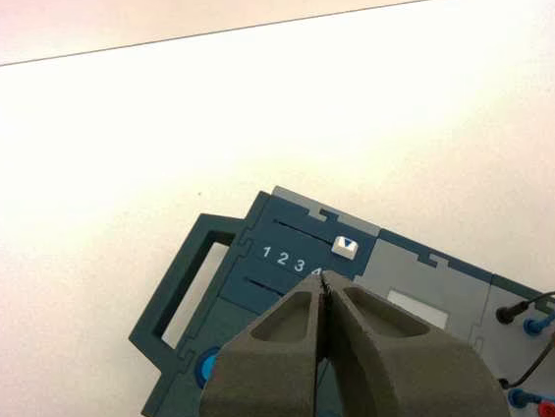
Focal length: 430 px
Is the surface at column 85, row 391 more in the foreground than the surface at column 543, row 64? yes
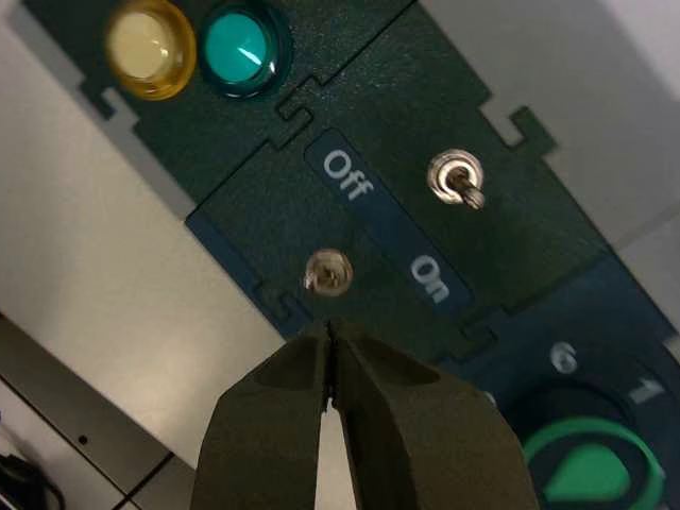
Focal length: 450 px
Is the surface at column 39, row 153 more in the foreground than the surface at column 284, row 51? no
